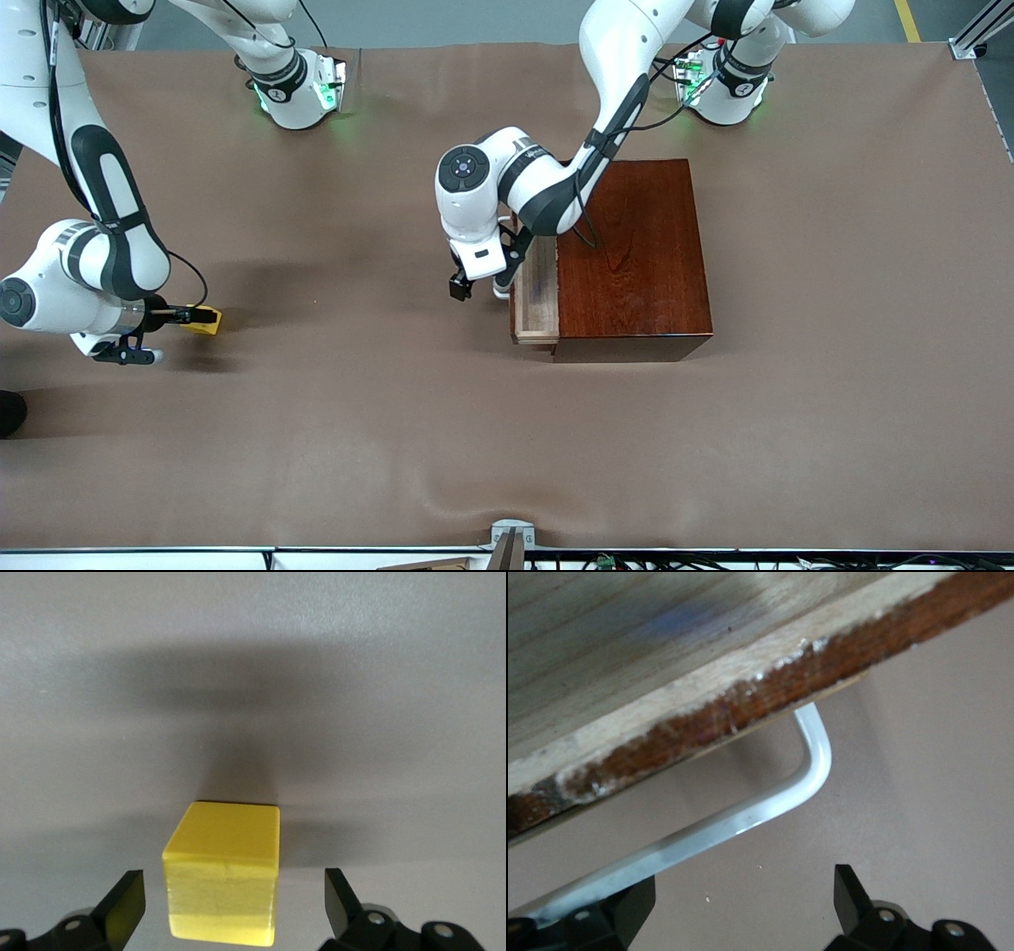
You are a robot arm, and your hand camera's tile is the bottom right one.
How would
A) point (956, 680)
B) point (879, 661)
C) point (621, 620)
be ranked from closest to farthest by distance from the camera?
1. point (879, 661)
2. point (621, 620)
3. point (956, 680)

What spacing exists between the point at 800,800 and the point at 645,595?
0.146 metres

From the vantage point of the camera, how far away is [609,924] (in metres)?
0.103

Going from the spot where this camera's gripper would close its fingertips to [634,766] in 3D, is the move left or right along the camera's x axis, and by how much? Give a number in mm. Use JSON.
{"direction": "left", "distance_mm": 27}

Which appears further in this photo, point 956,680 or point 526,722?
point 956,680

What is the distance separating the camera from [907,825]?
26.9 cm

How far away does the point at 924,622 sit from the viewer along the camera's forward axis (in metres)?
0.083

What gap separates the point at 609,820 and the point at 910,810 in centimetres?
25.8

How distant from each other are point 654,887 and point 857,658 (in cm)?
14.1

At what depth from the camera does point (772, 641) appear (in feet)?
0.276

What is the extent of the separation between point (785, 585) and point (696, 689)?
0.410 feet

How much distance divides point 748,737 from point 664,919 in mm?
179

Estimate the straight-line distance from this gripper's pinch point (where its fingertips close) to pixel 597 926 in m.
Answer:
0.078

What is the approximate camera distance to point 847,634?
3.28 inches

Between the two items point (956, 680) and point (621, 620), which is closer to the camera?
point (621, 620)

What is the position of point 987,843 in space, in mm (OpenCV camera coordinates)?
(203, 71, 275)

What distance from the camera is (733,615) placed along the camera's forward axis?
0.583 ft

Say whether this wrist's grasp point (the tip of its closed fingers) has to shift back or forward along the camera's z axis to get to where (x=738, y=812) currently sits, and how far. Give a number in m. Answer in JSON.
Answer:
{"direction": "back", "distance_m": 0.051}

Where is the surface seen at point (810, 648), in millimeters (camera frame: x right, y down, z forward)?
(13, -32, 84)

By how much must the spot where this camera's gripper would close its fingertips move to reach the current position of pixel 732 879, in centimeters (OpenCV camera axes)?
(-1.7, 3.9, 10.5)

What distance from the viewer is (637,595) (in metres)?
0.171

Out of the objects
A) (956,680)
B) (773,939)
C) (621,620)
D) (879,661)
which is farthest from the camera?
(773,939)

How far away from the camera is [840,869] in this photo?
14.1 centimetres

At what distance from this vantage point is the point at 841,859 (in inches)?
10.65

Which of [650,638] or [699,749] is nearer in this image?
[699,749]

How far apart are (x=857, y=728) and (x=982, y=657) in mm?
118

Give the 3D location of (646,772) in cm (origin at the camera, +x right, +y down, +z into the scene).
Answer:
(-3.4, 0.2, 8.9)
